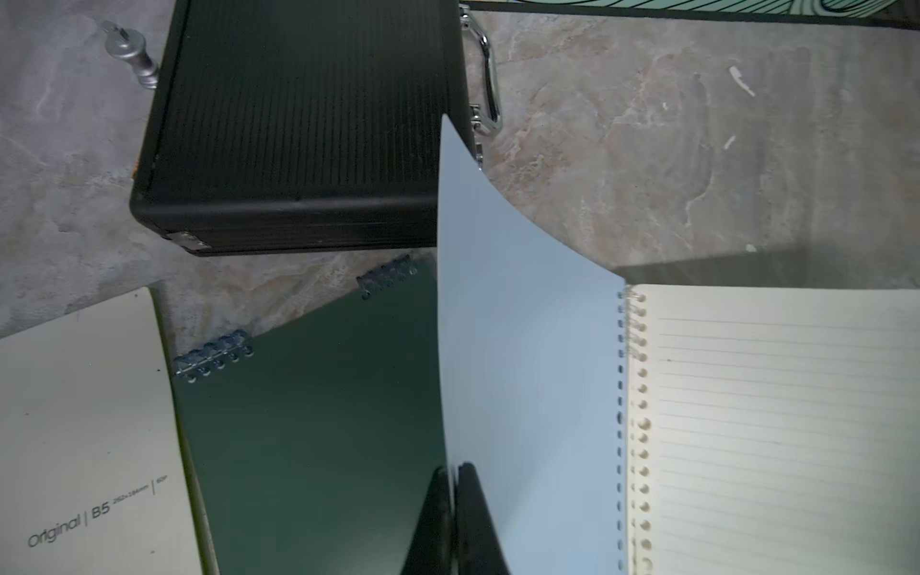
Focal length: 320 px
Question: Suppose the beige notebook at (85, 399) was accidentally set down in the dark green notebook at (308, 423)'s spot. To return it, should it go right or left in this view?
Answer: Left

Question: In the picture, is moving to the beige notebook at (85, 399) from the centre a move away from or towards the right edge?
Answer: Away from

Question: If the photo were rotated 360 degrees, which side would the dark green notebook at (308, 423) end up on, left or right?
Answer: Left

